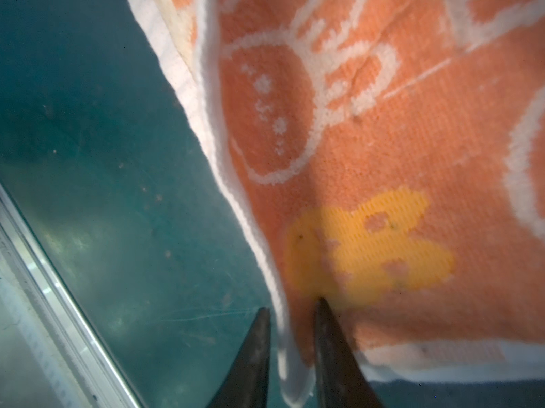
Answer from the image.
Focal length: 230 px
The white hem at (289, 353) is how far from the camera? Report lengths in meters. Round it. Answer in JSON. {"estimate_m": 0.09}
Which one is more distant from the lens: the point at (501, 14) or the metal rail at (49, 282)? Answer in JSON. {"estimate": "metal rail at (49, 282)"}
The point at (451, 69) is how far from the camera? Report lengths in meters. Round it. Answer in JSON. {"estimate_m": 0.06}
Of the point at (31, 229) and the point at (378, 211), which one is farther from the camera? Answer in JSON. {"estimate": "point at (31, 229)"}
